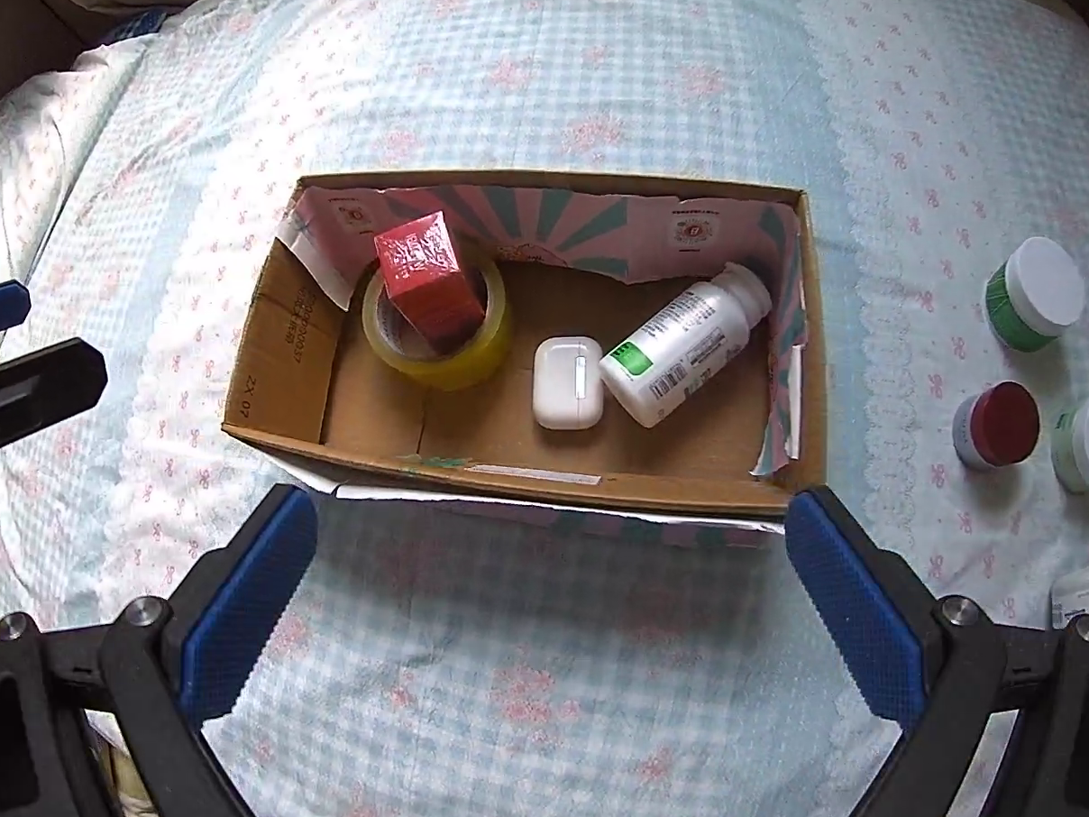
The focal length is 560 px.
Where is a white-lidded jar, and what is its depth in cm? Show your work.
Position in the image: (664, 362)
Edges: (663, 308), (715, 372)
Apparent span = √((715 - 663)² + (372 - 308)²) = 82 px
Real span ≈ 4.7 cm
Depth = focal length × real span / apparent span = 560 × 4.7 / 82 = 32.1 cm
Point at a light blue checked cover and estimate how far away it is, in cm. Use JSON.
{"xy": [469, 701], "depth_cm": 28.4}
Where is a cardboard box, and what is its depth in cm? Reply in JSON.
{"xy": [309, 391], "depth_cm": 34.9}
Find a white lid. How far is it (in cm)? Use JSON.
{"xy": [735, 277], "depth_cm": 31.6}
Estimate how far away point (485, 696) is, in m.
0.285
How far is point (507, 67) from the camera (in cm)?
46.4
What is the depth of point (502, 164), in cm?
42.3
